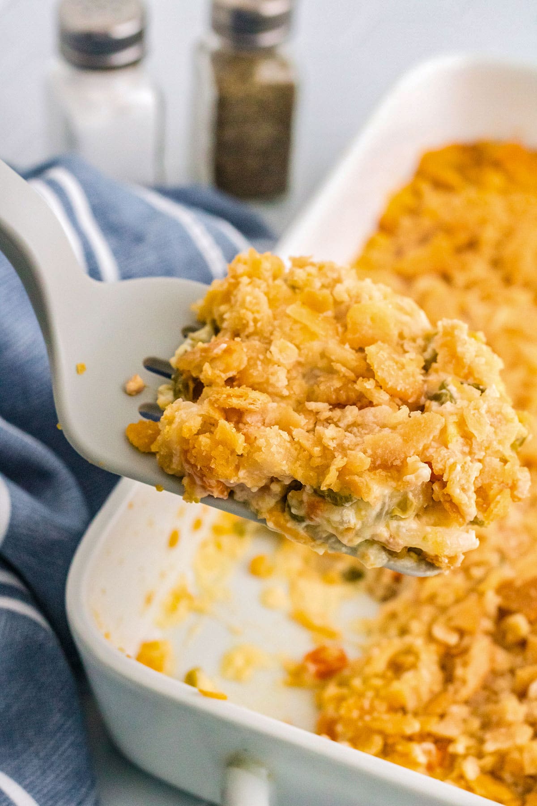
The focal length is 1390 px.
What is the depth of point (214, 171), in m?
0.62
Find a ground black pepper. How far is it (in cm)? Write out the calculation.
Position in the image: (252, 122)
Edges: (252, 197), (253, 52)
Apparent size = √((253 - 252)² + (197 - 52)²) = 145 px
Physical size ≈ 6.3 cm
Distance = focal length × physical size / apparent size = 1390 × 6.3 / 145 = 60.4 cm
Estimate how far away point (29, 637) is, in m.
0.42
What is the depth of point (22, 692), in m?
0.42
